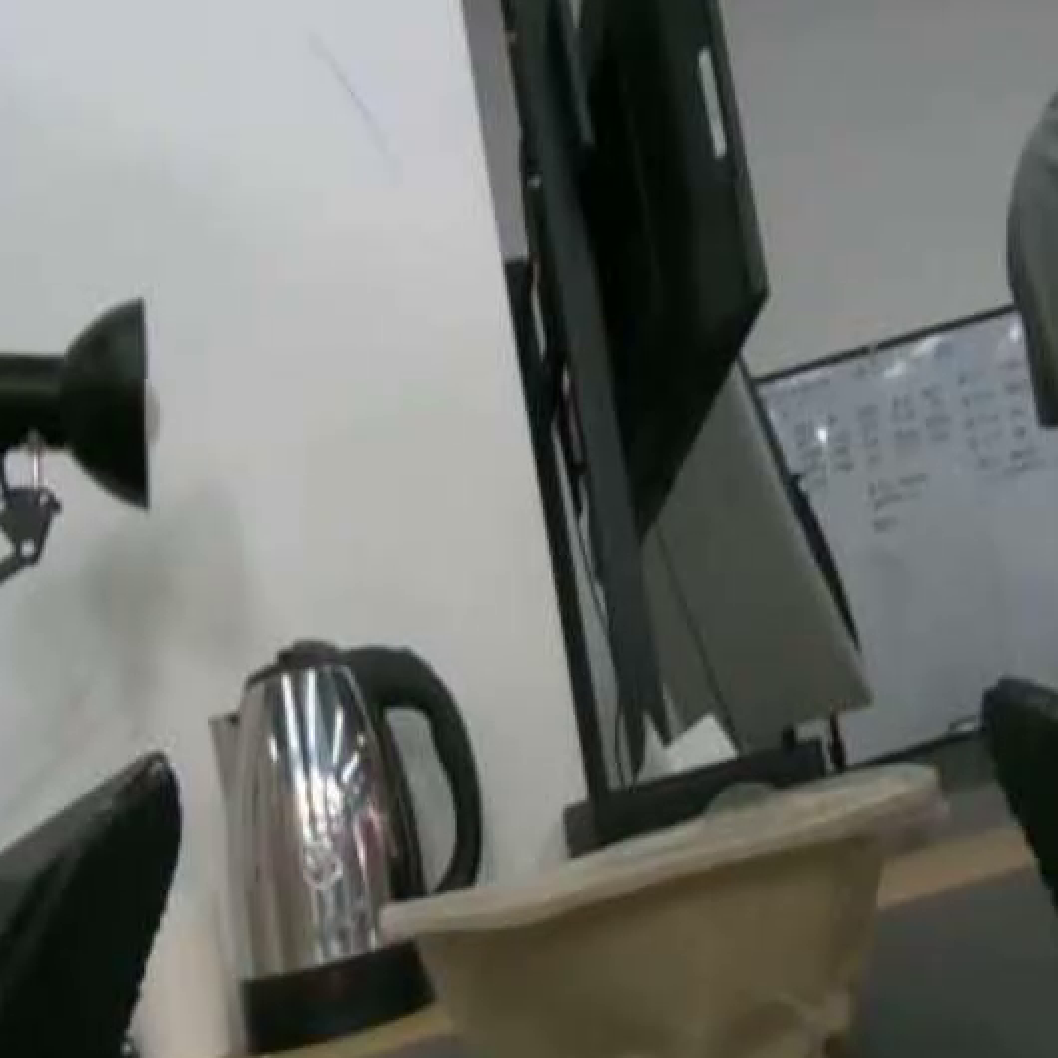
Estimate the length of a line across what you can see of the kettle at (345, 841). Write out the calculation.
Actual size ≈ 20.1 cm
Edge pixels: (230, 853), (481, 829)
Size in pixels = √((481 − 230)² + (853 − 829)²) = 252 px
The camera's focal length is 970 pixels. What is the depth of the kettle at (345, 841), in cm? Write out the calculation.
Distance from the camera = focal length × actual size / size in pixels = 970 × 20.1 / 252 = 77.4 cm
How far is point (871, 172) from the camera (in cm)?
308.5
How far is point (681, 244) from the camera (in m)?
0.940
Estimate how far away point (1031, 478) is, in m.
2.733
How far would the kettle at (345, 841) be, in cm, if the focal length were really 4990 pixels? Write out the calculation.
Distance from the camera = focal length × actual size / size in pixels = 4990 × 20.1 / 252 = 398.0 cm
